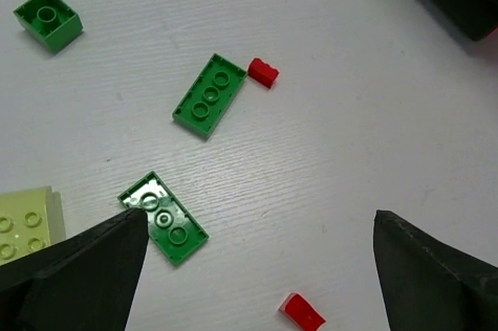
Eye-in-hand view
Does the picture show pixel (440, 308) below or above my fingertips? below
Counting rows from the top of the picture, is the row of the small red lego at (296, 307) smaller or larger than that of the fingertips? larger
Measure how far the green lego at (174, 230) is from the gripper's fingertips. 6.5 inches
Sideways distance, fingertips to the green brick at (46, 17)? 6.6 inches to the left
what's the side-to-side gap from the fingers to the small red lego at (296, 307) 0.9 inches to the right
